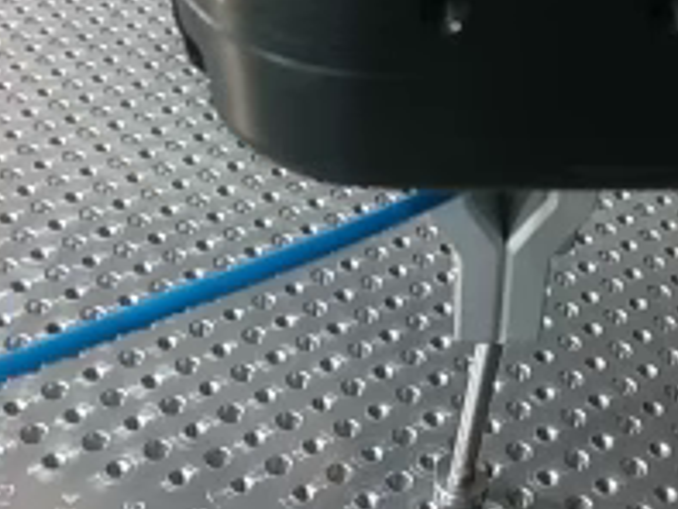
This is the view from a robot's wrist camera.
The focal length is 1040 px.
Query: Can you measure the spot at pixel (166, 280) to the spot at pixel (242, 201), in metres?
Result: ~0.062 m
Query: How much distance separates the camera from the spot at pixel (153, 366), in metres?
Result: ~0.376 m
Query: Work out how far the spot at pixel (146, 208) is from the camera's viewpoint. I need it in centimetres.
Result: ~45.0 cm
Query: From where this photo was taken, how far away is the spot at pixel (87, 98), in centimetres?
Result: ~51.9 cm
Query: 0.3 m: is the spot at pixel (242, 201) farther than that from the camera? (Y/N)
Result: Y
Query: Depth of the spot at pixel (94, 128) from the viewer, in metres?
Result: ~0.496 m
